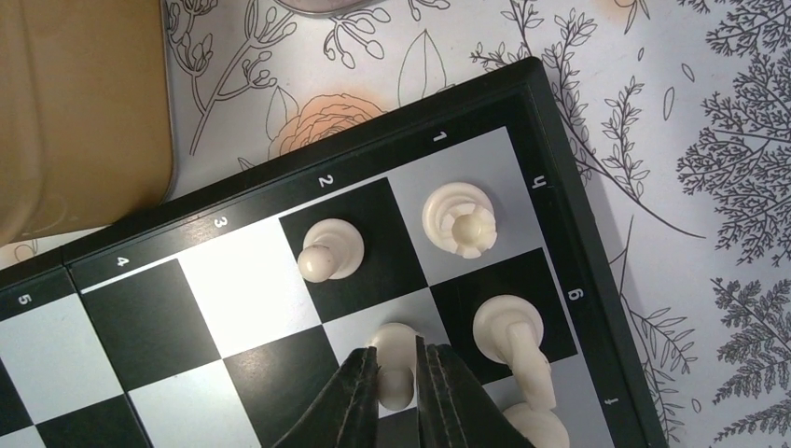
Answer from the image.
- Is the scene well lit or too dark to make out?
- Well lit
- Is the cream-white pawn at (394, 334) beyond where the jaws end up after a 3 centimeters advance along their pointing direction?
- no
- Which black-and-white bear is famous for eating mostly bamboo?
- The giant panda
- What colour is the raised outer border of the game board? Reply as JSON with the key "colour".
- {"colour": "black"}
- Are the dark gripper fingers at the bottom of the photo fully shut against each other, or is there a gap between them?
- The gripper is partly open, with a gap between its fingertips.
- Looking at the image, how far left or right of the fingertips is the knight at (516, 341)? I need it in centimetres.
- right by 2.3 centimeters
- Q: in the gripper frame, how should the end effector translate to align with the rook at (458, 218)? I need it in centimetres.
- right by 1.0 centimeters / up by 3.9 centimeters
